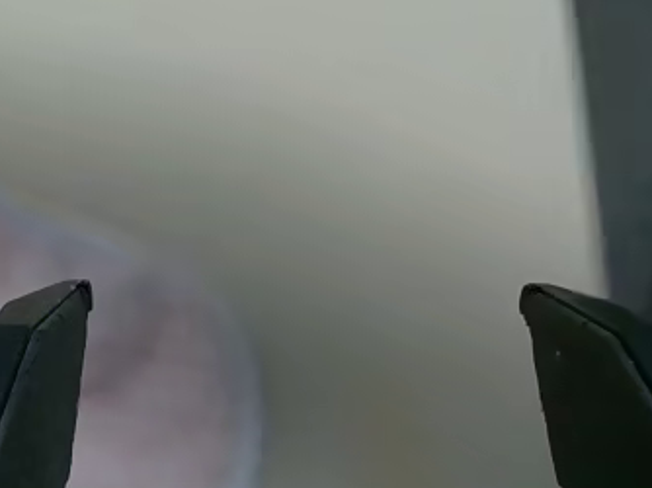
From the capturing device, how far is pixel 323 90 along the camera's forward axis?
22.8 cm

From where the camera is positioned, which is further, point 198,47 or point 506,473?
point 198,47

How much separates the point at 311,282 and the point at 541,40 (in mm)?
107

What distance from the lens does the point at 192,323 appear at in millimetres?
189

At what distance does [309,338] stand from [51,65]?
12.0 cm

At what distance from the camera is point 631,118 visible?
1.19m

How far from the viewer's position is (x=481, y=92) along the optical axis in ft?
0.75

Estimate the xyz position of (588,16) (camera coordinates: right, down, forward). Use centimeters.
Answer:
(41.9, -36.6, 129.7)

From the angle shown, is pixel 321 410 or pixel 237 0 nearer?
pixel 321 410

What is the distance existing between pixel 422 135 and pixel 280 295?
6.3cm

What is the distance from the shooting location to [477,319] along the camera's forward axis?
192mm

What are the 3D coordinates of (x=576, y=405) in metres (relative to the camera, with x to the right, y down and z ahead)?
(0.034, 0.022, 0.109)

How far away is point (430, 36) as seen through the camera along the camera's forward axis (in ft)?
0.79

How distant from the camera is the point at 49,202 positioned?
205 millimetres

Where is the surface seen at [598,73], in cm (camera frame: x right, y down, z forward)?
(41.4, -26.1, 123.1)

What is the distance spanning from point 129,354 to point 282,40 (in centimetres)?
11.1

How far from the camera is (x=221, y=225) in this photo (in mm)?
204

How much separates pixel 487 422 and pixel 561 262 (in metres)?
0.05

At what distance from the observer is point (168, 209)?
0.674 ft

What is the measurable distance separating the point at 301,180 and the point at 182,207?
3.3 centimetres
